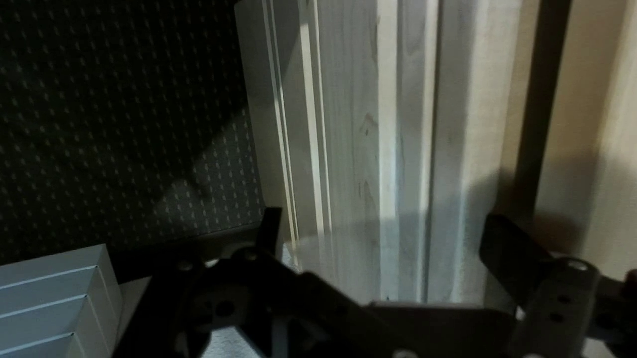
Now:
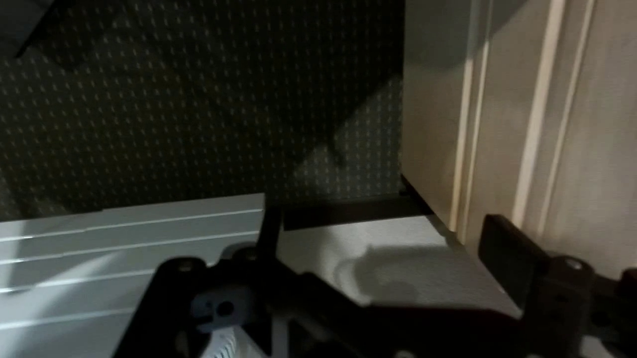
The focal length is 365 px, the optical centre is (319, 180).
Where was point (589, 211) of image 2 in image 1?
[349, 261]
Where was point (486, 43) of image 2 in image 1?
[281, 86]
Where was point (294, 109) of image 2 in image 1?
[142, 145]
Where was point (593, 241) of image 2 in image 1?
[355, 290]
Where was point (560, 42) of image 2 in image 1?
[312, 98]
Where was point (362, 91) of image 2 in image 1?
[215, 121]
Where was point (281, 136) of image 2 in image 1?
[132, 174]
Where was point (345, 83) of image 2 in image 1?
[196, 115]
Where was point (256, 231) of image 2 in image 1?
[79, 296]
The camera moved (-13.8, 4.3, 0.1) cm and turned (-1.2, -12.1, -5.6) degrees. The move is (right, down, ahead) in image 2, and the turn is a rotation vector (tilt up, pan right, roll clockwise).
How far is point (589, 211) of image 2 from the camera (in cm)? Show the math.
Match in image 1: (349, 261)
Lens distortion: small
With the camera's turn undone = (349, 261) rotated by (1.2, 12.1, 5.6) degrees = (421, 262)
Parallax in x = 421 - 589 = -168 px
Pixels from centre = 421 - 319 = 102 px
Depth = (focal length * move right - pixels from centre * move ahead) / parallax = (365 * (-13.8) - 102 * 0.1) / (-168) = (-5037 - 10.2) / (-168) = -5047.2 / (-168) = 30.0 cm
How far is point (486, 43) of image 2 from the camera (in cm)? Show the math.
Match in image 1: (281, 86)
Lens distortion: small
With the camera's turn undone = (281, 86) rotated by (1.2, 12.1, 5.6) degrees = (368, 78)
Parallax in x = 368 - 486 = -118 px
Pixels from centre = 368 - 319 = 49 px
Depth = (focal length * move right - pixels from centre * move ahead) / parallax = (365 * (-13.8) - 49 * 0.1) / (-118) = (-5037 - 4.9) / (-118) = -5041.9 / (-118) = 42.7 cm
